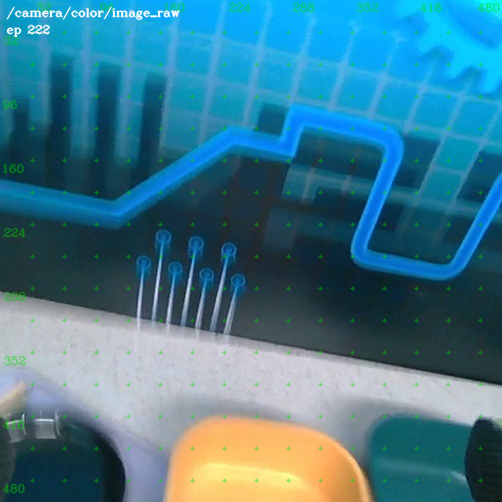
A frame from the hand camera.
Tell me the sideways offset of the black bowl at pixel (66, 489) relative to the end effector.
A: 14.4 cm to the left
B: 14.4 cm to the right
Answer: A
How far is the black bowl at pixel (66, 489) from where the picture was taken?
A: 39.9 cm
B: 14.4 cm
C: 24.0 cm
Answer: A
